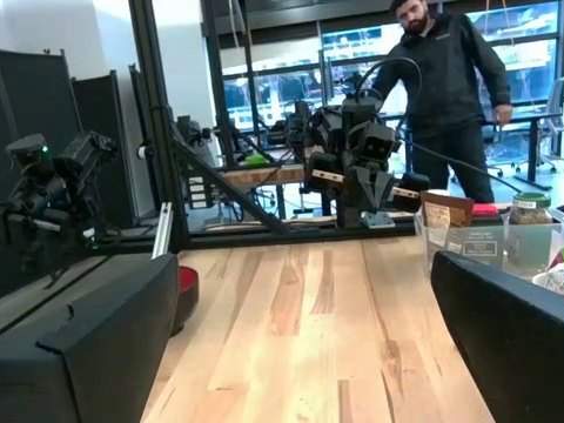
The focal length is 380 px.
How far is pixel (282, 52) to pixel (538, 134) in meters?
2.937
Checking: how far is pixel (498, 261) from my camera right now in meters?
0.527
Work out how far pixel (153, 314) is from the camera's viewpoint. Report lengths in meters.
0.088
